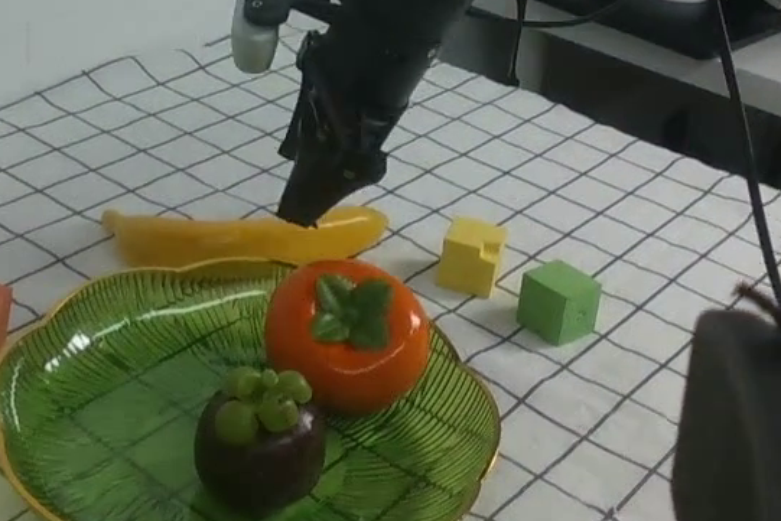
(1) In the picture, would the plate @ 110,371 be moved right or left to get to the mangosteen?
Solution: right
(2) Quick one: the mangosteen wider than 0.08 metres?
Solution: no
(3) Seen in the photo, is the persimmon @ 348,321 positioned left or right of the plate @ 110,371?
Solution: right
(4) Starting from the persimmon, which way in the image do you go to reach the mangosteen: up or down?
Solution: down
